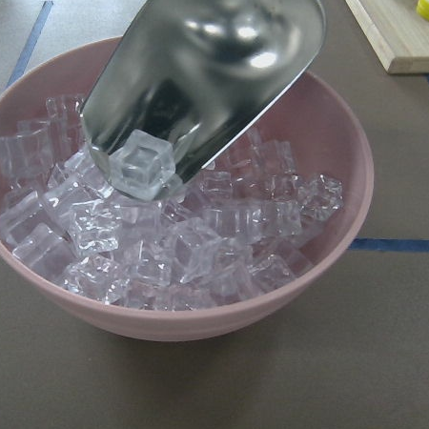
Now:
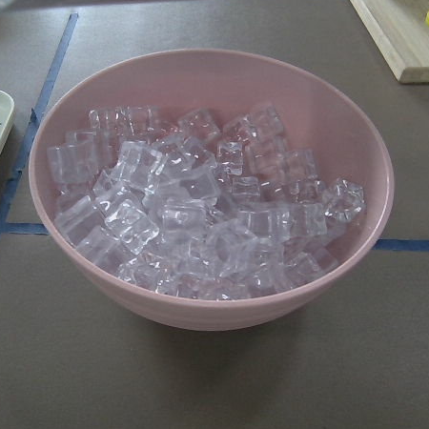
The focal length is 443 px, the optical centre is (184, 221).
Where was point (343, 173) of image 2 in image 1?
[322, 167]
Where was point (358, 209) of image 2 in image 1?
[336, 206]
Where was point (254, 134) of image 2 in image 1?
hidden
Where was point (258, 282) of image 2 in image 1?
[222, 288]
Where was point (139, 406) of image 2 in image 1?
[95, 423]
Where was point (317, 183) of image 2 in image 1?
[295, 178]
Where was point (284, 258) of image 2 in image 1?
[253, 261]
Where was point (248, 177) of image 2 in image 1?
[221, 172]
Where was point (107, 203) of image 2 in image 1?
[55, 200]
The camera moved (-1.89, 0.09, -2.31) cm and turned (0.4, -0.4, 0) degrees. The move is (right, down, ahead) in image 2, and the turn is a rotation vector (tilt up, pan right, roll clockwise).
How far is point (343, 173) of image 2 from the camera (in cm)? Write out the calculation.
Same point in image 1: (322, 167)
Lens distortion: small
With the camera's turn undone = (322, 167) rotated by (-0.4, 0.4, 0) degrees = (325, 170)
Shift in x = 325 - 343 = -18 px
Pixels from centre = 325 - 184 = 141 px
Depth = (focal length × move right - pixels from centre × move ahead) / shift = (443 × (-1.89) - 141 × (-2.31)) / (-18) = (-837.27 - (-325.71)) / (-18) = -511.56 / (-18) = 28.4 cm
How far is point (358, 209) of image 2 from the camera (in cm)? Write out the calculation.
Same point in image 1: (336, 206)
Lens distortion: small
With the camera's turn undone = (336, 206) rotated by (-0.4, 0.4, 0) degrees = (339, 209)
Shift in x = 339 - 358 = -19 px
Pixels from centre = 339 - 184 = 155 px
Depth = (focal length × move right - pixels from centre × move ahead) / shift = (443 × (-1.89) - 155 × (-2.31)) / (-19) = (-837.27 - (-358.05)) / (-19) = -479.22 / (-19) = 25.2 cm
